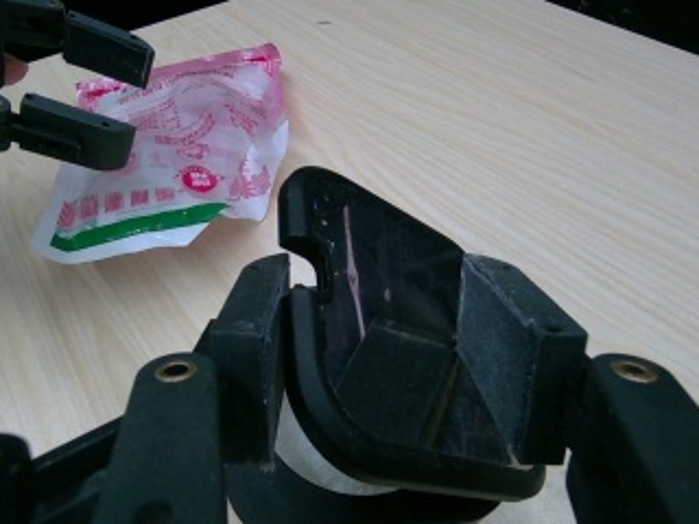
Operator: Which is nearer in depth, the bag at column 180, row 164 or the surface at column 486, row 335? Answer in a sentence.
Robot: Between the bag at column 180, row 164 and the surface at column 486, row 335, the one more in the foreground is the surface at column 486, row 335.
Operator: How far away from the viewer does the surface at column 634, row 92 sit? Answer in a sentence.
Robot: The surface at column 634, row 92 sits 39.1 cm from the camera.
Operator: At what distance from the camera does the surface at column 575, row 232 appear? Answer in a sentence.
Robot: From the lens, the surface at column 575, row 232 is about 28.7 cm away.
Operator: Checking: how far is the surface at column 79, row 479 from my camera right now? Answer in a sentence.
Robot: Seen from the camera, the surface at column 79, row 479 lies at a depth of 6.2 cm.
